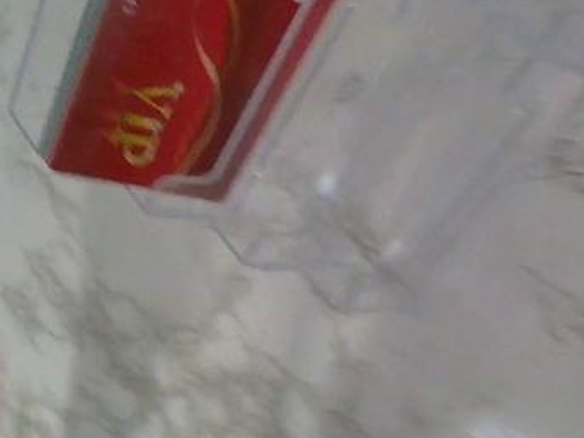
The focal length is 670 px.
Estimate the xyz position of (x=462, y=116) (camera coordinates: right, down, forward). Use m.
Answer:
(0.054, -0.032, 0.208)

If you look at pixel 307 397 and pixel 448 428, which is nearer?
pixel 448 428

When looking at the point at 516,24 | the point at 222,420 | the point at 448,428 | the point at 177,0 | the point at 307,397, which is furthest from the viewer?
the point at 222,420

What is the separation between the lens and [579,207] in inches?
7.15

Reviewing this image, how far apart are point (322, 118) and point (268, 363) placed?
0.346 feet

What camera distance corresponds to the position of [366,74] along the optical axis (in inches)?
9.27

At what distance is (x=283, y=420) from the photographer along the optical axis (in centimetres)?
27.8

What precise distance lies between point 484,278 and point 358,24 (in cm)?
9.9

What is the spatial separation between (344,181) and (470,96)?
0.06m

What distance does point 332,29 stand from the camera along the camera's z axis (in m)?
0.19

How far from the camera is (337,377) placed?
10.00 inches

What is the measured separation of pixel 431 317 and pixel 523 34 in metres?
0.09

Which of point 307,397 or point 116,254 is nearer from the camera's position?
point 307,397

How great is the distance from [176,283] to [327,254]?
0.10 meters

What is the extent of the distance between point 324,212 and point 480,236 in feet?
0.22

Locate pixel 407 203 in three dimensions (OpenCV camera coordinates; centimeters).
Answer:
(4.0, -0.5, 22.6)

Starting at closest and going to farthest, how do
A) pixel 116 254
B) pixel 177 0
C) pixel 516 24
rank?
1. pixel 177 0
2. pixel 516 24
3. pixel 116 254

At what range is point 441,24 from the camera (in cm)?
21.2

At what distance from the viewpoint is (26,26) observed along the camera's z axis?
1.390ft

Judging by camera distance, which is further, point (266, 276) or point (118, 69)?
point (266, 276)

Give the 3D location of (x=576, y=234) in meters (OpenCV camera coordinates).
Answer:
(0.081, 0.004, 0.183)

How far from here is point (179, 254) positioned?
12.77 inches

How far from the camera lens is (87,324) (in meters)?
0.39
